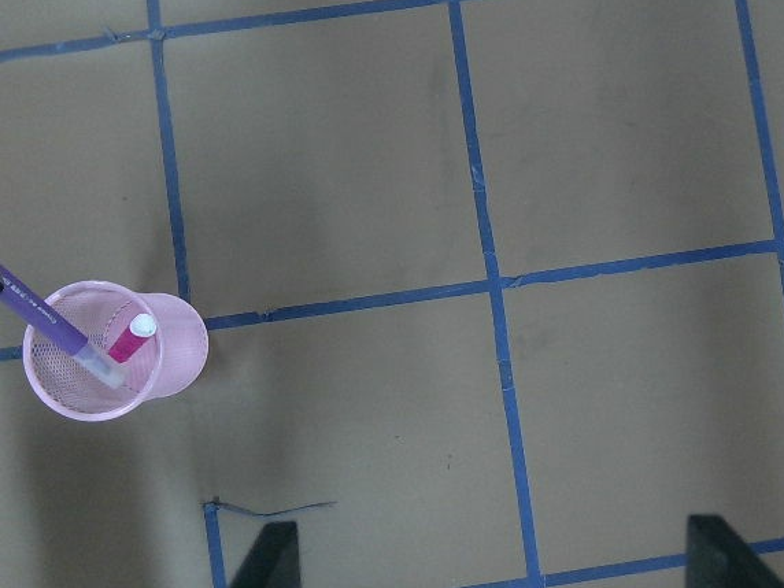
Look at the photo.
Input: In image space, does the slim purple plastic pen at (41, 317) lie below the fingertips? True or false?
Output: False.
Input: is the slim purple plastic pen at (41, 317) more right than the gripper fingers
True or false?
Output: False.
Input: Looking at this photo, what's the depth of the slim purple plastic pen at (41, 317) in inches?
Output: About 14 inches.
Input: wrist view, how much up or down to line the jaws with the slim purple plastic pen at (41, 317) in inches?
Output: 1 inch up.
